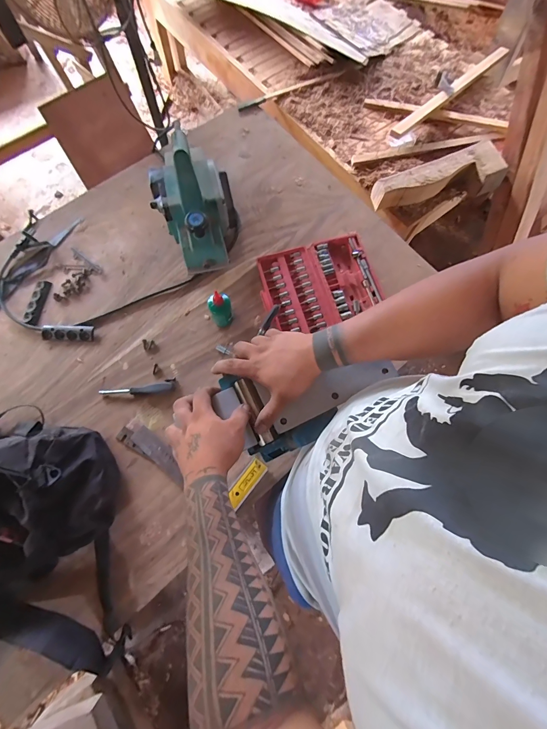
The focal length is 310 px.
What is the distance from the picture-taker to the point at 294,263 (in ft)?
2.363

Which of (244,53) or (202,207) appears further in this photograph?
(244,53)

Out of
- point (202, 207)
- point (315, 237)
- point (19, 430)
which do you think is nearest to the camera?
point (19, 430)

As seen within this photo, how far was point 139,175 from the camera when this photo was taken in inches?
30.85

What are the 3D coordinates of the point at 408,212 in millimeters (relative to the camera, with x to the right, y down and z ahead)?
(527, -596, 1209)

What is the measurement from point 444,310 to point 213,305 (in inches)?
16.15

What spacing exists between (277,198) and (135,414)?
61.8 cm

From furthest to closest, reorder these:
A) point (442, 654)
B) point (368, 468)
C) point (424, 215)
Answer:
point (424, 215), point (368, 468), point (442, 654)

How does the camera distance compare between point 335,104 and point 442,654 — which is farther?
point 335,104

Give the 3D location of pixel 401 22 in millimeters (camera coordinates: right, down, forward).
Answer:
(662, -1771, 1600)

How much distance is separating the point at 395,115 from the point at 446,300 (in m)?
1.478

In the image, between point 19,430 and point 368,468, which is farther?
point 19,430

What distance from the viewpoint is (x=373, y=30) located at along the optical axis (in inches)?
59.43

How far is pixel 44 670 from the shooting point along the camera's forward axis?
0.518 m

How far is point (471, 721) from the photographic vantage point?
0.372 feet

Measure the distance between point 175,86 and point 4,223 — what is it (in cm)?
130.8

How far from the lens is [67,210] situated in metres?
0.761

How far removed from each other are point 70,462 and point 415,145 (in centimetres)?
164.0

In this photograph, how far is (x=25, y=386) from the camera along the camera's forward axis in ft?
2.093

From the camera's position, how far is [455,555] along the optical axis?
151 millimetres

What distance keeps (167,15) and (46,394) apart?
202.9 cm

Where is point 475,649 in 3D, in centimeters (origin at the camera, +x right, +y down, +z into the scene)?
(8.1, 11.5, 12.4)

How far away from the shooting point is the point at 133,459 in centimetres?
60.5
